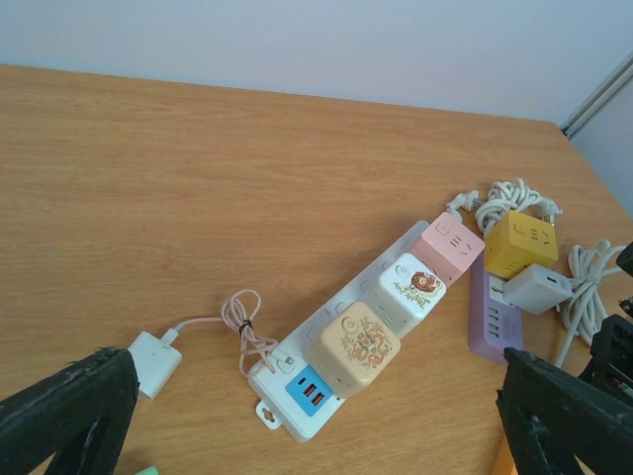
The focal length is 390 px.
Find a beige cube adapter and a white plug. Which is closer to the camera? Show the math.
Beige cube adapter: at (357, 345), depth: about 31.6 cm
White plug: at (539, 287), depth: about 42.7 cm
Compare the depths: 31.6 < 42.7
Answer: beige cube adapter
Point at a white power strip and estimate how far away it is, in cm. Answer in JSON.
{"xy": [278, 410], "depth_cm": 33.3}
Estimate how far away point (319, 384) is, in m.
0.349
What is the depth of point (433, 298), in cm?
36.4
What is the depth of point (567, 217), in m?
0.646
